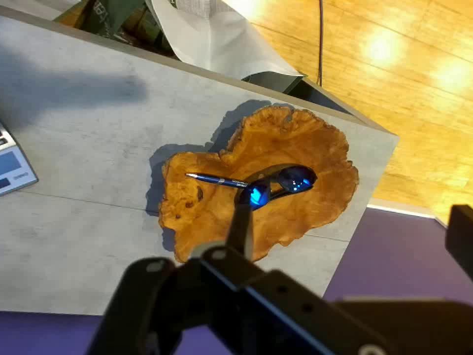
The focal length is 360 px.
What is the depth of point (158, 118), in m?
0.502
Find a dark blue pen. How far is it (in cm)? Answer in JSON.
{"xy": [206, 178], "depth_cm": 52.3}
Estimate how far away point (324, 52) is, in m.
1.454
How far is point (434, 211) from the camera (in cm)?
207.2
